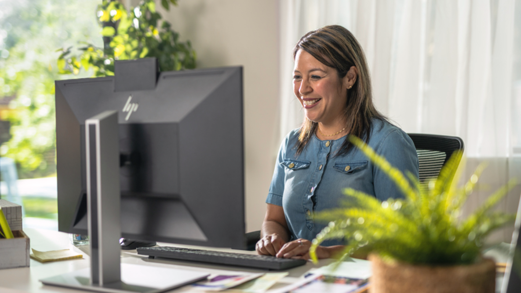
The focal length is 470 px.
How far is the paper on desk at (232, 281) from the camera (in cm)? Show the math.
Edge pixels: (191, 284), (263, 274)
Actual size ≈ 15.5 cm
Apparent size = √((263 − 191)² + (284 − 274)²) = 73 px
Distance = focal length × actual size ÷ apparent size = 470 × 15.5 ÷ 73 = 99.8 cm
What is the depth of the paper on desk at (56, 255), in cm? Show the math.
Edge pixels: (29, 254), (82, 256)
Actual size ≈ 14.6 cm
Apparent size = √((82 − 29)² + (256 − 254)²) = 53 px
Distance = focal length × actual size ÷ apparent size = 470 × 14.6 ÷ 53 = 129.5 cm
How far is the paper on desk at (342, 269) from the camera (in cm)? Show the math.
Edge pixels: (307, 272), (370, 275)
Actual size ≈ 14.1 cm
Apparent size = √((370 − 307)² + (275 − 272)²) = 63 px
Distance = focal length × actual size ÷ apparent size = 470 × 14.1 ÷ 63 = 105.2 cm
